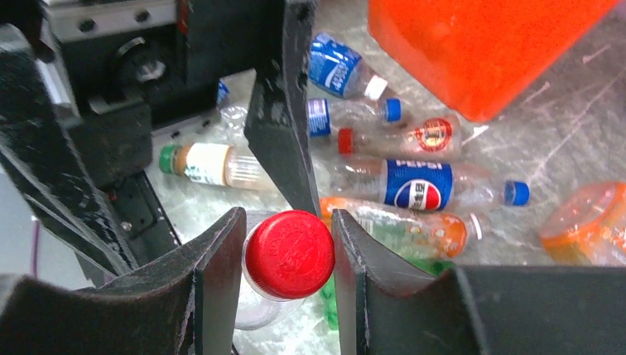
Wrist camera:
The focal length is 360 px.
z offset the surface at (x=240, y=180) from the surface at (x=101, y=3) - 32.7 cm
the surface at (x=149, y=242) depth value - 47.5 cm
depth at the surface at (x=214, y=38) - 15.8 cm
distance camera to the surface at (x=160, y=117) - 19.4 cm
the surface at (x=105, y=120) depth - 15.3 cm
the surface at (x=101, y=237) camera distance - 13.9 cm
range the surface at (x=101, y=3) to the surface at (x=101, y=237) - 8.8 cm
